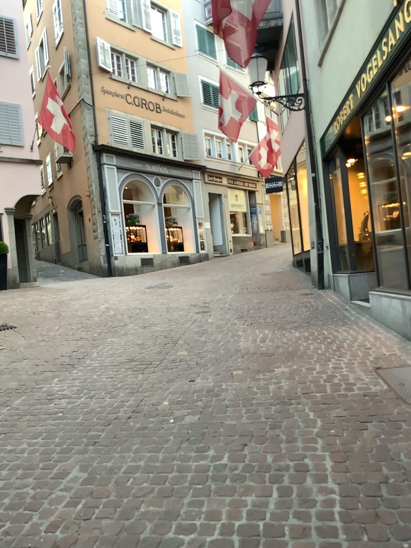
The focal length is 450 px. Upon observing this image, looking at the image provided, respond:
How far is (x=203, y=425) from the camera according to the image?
3061 mm

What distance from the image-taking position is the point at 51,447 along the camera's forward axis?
2990mm

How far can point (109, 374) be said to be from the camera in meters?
4.49

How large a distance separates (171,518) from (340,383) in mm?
1927

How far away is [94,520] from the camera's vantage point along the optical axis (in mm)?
2170

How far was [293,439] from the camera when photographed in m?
2.73

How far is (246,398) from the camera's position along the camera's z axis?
349cm

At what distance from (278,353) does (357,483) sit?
2.40 meters

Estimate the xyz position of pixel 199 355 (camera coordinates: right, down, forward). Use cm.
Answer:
(-6, 94, 489)

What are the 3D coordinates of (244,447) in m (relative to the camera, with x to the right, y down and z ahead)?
(0.23, 1.07, 2.70)

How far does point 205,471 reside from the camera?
2.48m

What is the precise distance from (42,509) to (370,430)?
189 centimetres

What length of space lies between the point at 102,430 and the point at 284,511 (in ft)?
5.08

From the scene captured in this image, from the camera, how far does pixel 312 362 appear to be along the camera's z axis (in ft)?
13.8

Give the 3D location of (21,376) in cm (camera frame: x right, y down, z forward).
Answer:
(-187, 111, 462)

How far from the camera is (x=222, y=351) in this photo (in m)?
4.95
